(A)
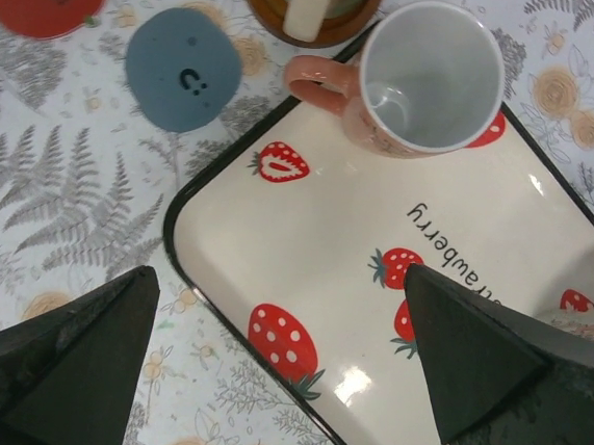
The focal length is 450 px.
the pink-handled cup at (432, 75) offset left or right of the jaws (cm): right 9.9
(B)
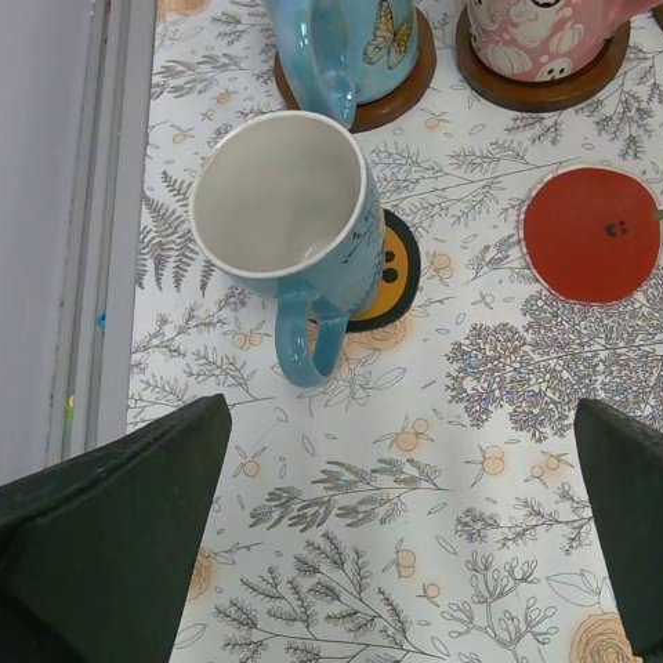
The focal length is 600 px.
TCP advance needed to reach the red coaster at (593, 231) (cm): 18.5
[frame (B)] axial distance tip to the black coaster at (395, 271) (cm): 17.6
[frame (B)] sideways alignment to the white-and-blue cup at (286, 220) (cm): left 6.3
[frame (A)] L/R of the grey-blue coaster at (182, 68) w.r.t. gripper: left
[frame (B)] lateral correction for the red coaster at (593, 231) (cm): right 10.9
